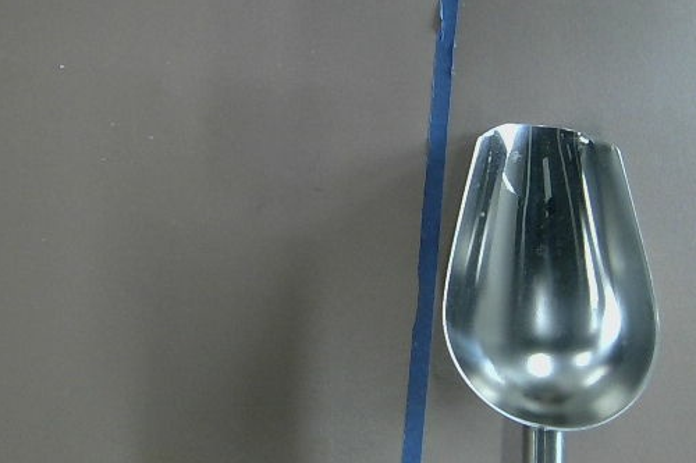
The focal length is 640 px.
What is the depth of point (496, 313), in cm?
32.4
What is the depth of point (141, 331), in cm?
35.4
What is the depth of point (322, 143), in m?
0.35
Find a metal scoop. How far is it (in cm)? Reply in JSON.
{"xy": [551, 316], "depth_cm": 32.0}
